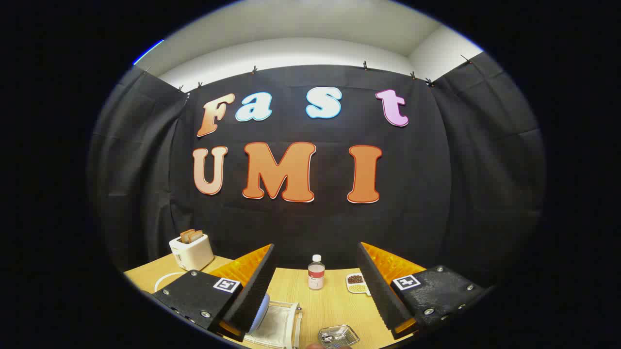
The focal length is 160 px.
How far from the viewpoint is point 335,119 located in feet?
2.278

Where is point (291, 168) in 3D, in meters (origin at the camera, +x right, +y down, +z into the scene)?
(-0.103, -0.062, 0.684)

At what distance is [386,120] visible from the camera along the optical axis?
68.6 centimetres

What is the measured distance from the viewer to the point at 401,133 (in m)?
0.678

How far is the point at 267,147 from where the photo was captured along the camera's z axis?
0.695 metres

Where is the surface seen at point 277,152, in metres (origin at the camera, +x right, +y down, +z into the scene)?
(-0.172, -0.147, 0.694)

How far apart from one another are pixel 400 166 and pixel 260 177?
0.652 meters

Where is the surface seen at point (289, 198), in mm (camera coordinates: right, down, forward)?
(-113, 90, 681)

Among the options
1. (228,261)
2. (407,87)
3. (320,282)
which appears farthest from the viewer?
(407,87)

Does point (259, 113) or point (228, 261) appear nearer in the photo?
point (228, 261)

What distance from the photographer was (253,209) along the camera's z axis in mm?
692

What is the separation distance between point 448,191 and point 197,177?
1399 mm

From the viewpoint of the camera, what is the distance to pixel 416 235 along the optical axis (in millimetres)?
644

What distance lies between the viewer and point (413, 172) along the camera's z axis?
66.3cm

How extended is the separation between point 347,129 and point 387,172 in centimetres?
29.2

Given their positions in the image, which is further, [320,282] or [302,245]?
[302,245]

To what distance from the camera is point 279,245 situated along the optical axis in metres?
0.674

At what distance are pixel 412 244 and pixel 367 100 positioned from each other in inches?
34.96

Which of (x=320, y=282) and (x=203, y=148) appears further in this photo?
(x=203, y=148)

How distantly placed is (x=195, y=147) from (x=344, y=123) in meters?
0.860

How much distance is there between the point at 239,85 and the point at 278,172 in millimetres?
731

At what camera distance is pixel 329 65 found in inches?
28.74

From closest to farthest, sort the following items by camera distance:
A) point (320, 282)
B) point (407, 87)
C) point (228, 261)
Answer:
1. point (320, 282)
2. point (228, 261)
3. point (407, 87)
